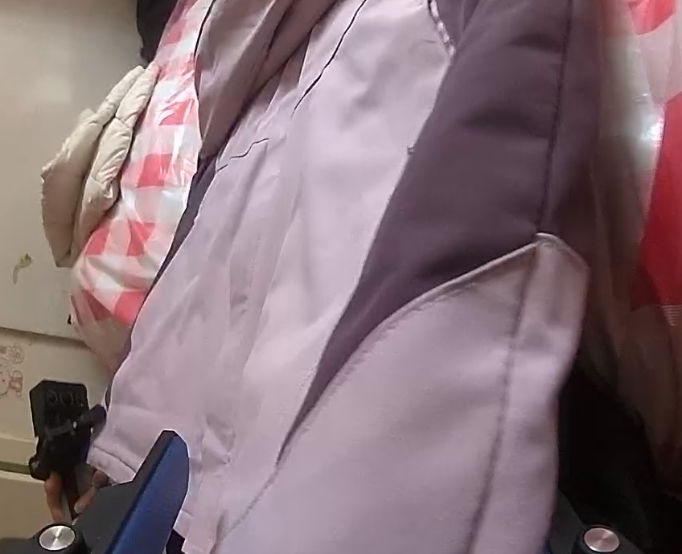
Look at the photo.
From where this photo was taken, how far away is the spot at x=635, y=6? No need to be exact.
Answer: Approximately 14 cm
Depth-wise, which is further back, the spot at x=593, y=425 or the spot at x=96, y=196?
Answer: The spot at x=96, y=196
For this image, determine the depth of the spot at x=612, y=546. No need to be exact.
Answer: Approximately 7 cm
